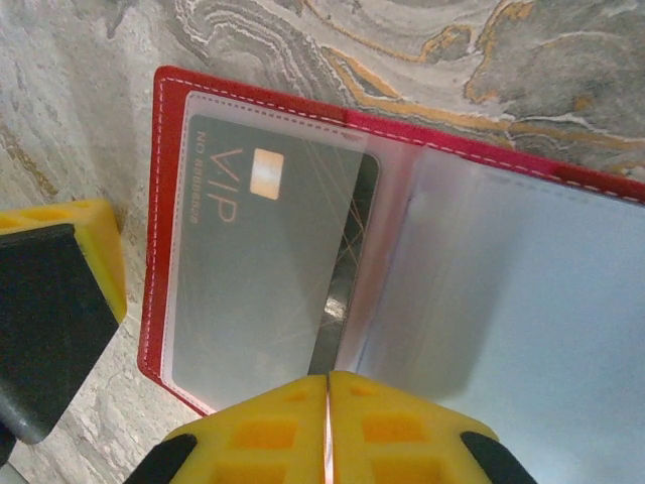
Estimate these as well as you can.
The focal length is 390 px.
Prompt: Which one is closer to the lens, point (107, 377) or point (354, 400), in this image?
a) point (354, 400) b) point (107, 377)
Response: a

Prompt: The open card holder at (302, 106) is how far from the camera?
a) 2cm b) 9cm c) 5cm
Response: b

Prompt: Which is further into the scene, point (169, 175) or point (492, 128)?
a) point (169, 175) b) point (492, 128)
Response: a

